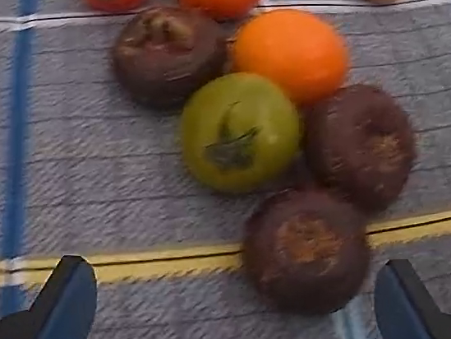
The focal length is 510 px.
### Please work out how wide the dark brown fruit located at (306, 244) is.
3.6 cm

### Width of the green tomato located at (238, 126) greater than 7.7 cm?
No

